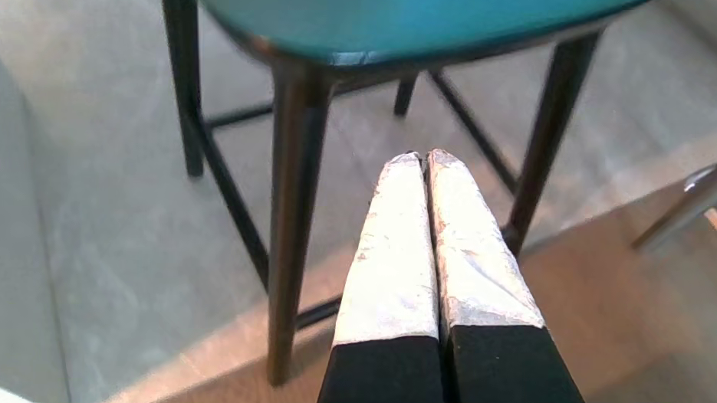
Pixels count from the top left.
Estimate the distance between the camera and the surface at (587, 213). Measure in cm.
Approx. 93.4 cm
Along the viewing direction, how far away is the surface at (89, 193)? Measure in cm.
Approx. 84.2 cm
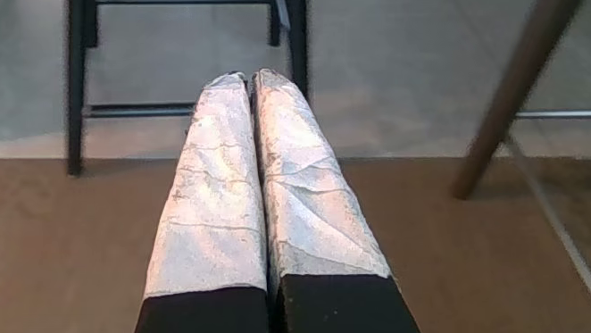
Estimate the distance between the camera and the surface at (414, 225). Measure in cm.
Approx. 100.5 cm
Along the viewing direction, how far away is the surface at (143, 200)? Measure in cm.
Approx. 95.7 cm
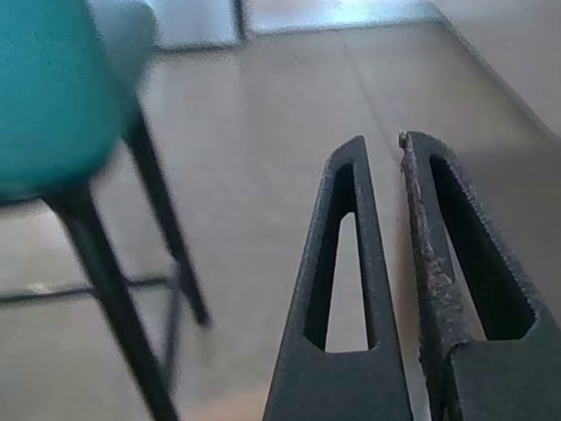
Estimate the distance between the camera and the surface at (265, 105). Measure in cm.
Approx. 196.1 cm
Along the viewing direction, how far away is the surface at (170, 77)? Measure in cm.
Approx. 218.4 cm
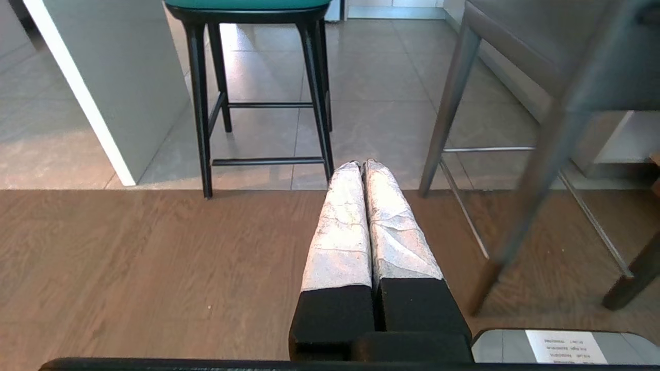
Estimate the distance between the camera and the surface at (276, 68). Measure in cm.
Approx. 182.1 cm
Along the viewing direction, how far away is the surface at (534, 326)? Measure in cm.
Approx. 78.8 cm
